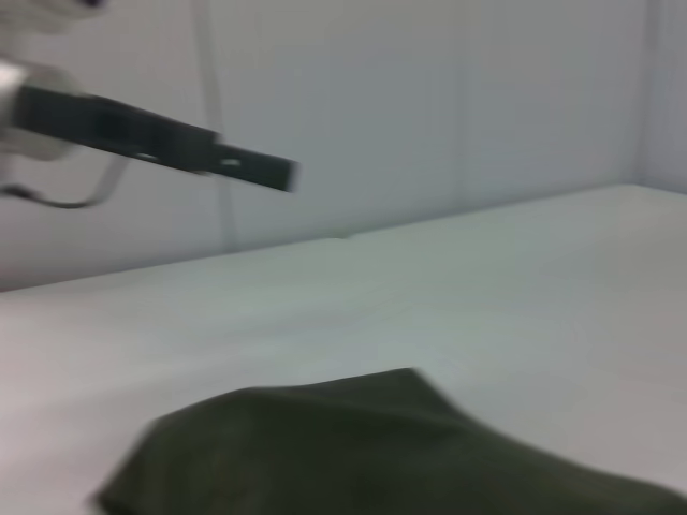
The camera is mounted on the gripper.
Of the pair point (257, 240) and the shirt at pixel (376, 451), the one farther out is point (257, 240).
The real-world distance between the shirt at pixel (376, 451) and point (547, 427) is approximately 5.0 inches.
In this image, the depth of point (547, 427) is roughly 18.4 inches.
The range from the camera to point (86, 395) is 21.1 inches.
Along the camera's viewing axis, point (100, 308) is 27.8 inches out.
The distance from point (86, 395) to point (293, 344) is 7.1 inches.
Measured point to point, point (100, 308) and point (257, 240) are 10.2 inches apart.
